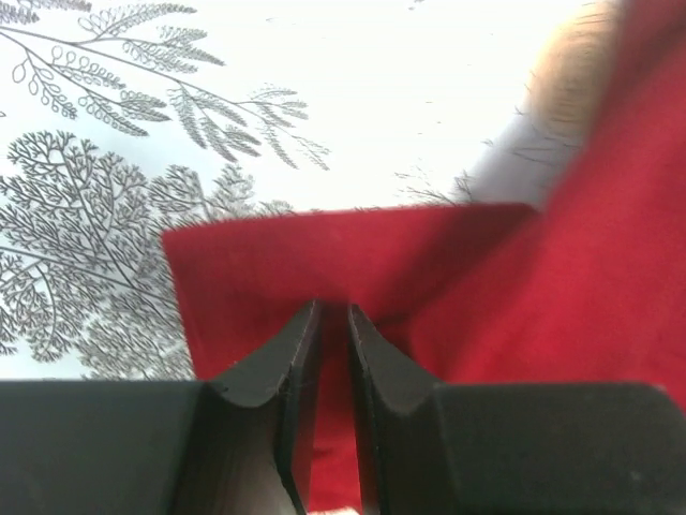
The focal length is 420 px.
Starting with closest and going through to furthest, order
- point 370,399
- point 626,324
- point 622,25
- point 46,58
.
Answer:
point 370,399, point 46,58, point 622,25, point 626,324

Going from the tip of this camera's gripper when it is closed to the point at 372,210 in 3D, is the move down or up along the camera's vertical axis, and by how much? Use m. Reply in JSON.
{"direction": "up", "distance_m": 0.035}

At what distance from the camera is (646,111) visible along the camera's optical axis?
0.419 ft

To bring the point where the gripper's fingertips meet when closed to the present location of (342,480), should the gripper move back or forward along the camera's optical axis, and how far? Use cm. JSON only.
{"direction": "forward", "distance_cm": 2.5}

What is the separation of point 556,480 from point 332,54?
115 mm

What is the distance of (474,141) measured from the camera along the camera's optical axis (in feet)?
0.441

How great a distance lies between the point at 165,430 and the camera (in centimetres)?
3.2

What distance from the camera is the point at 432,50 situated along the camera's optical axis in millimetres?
121

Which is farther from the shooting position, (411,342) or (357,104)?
(411,342)

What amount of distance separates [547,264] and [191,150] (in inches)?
4.86

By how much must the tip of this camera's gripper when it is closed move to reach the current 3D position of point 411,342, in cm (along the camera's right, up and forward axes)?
(3.0, -1.2, 0.6)

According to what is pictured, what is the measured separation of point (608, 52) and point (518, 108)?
0.105 ft

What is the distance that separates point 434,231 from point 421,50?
0.055 meters

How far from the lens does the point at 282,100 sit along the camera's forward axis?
12.0 cm

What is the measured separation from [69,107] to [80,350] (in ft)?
0.262

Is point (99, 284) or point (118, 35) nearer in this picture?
point (118, 35)

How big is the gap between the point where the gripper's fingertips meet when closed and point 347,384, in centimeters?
3.1

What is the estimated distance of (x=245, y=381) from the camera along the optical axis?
0.259 ft

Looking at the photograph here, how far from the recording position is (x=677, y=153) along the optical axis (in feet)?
0.432

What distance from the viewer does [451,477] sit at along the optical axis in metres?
0.029

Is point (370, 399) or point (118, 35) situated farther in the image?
point (118, 35)

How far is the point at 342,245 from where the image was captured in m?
0.137

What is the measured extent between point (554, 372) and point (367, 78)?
0.129 meters

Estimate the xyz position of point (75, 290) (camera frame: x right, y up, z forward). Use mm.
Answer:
(-83, -9, 133)

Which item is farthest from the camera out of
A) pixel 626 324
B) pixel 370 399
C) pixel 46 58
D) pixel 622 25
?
pixel 626 324

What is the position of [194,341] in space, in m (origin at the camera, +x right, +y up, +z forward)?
(-0.049, -0.028, 0.148)

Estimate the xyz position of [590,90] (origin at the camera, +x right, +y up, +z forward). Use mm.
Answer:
(82, 55, 134)
